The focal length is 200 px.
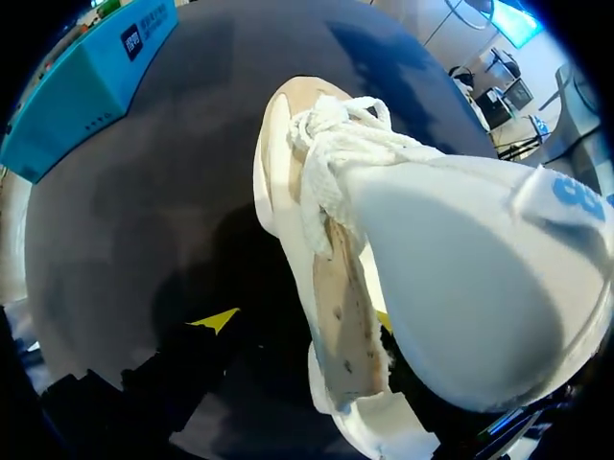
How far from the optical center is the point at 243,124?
0.166 m

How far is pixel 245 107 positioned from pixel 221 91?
4.4cm

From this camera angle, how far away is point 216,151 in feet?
0.516

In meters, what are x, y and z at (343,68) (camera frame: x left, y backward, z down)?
(-0.054, -0.206, -0.229)

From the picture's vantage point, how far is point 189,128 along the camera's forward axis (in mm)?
156

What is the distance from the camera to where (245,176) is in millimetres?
158

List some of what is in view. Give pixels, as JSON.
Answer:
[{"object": "shoe", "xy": [327, 287]}, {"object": "laces", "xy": [335, 135]}, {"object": "raised white tongue", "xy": [460, 287]}]

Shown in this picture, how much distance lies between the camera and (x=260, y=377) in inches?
5.29

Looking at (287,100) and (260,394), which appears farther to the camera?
(260,394)

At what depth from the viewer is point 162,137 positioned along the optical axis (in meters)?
0.149

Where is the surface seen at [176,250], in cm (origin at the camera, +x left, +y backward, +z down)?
(10.3, -13.9, 1.3)

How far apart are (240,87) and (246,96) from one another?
0.73 inches

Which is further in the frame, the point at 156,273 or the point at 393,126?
the point at 393,126

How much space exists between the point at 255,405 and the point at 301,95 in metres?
0.243

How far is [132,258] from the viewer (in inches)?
5.09

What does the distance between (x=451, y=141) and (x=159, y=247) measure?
38.0cm

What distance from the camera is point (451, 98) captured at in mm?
255

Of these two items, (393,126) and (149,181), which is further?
(393,126)
